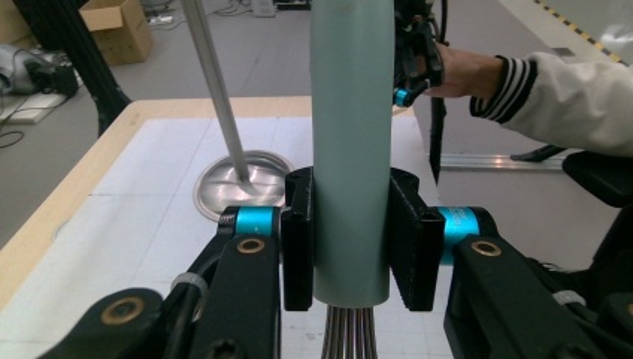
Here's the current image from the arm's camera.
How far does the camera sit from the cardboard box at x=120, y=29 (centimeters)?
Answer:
214.2cm
